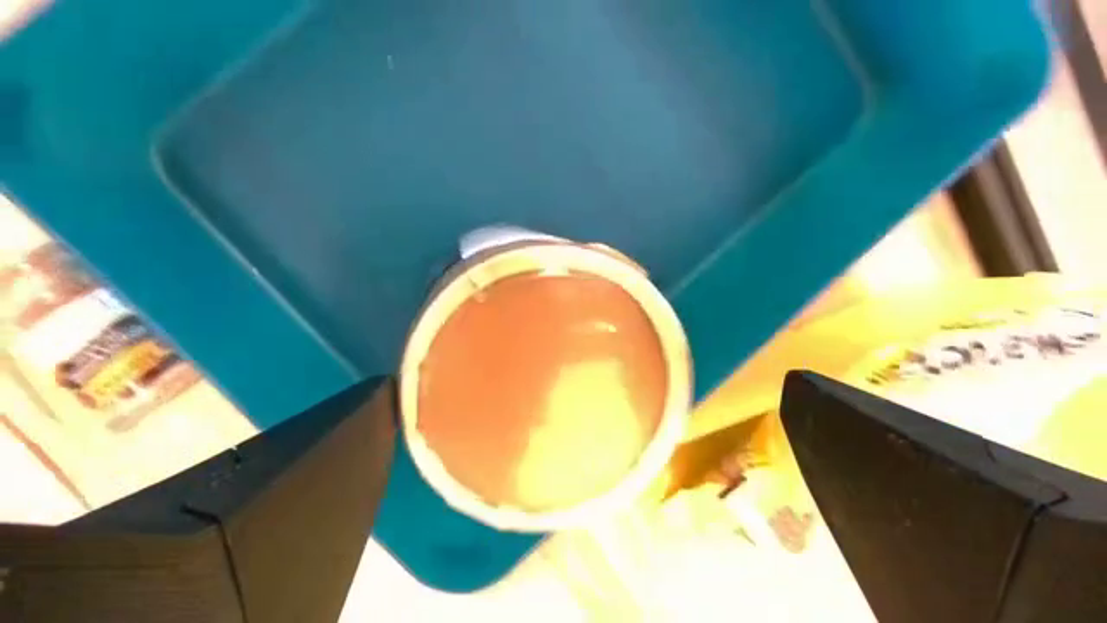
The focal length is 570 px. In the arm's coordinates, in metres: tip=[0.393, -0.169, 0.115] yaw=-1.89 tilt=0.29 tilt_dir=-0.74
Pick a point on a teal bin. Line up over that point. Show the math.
Teal bin: pixel (518, 156)
Going straight down, the gripper lands at: (605, 402)
Offset right in the picture ≈ -0.010 m
Offset up in the picture ≈ 0.065 m
Picture right, in the arm's axes = (cos(yaw), sin(yaw)) = (cos(-1.89), sin(-1.89)) = (-0.314, -0.949)
Picture up, in the arm's axes = (-sin(yaw), cos(yaw)) = (0.949, -0.314)
Move = offset right × picture right + offset up × picture up = -0.010 × (-0.314, -0.949) + 0.065 × (0.949, -0.314) = (0.065, -0.011) m
Goal = tip + move = (0.393, -0.169) + (0.065, -0.011) = (0.458, -0.180) m
Length of the move = √(0.065² + (-0.011)²) = 0.066 m
Lined up before moving (within 0.02 m)? 0.066 ≥ 0.02, so no
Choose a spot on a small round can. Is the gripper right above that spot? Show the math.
Small round can: pixel (545, 407)
Going straight down, the gripper lands at: (605, 402)
Offset right in the picture ≈ -0.012 m
Offset up in the picture ≈ -0.001 m
Picture right, in the arm's axes = (cos(yaw), sin(yaw)) = (cos(-1.89), sin(-1.89)) = (-0.314, -0.949)
Picture up, in the arm's axes = (-sin(yaw), cos(yaw)) = (0.949, -0.314)
Move = offset right × picture right + offset up × picture up = -0.012 × (-0.314, -0.949) + (-0.001) × (0.949, -0.314) = (0.003, 0.012) m
Goal = tip + move = (0.393, -0.169) + (0.003, 0.012) = (0.396, -0.157) m
Length of the move = √(0.003² + 0.012²) = 0.012 m
Lined up (within 0.02 m)? 0.012 < 0.02, so yes
